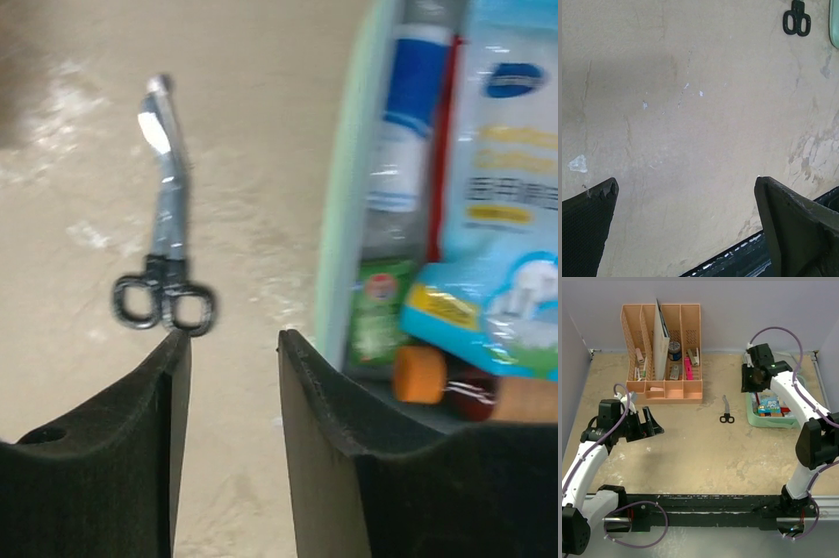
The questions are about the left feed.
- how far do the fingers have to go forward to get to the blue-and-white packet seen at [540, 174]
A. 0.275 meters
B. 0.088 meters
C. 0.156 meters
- B. 0.088 meters
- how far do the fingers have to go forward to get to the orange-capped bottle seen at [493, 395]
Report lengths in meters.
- 0.028 meters
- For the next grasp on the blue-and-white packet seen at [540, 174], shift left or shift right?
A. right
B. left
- A. right
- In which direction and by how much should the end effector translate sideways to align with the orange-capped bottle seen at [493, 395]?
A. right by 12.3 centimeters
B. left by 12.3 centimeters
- A. right by 12.3 centimeters
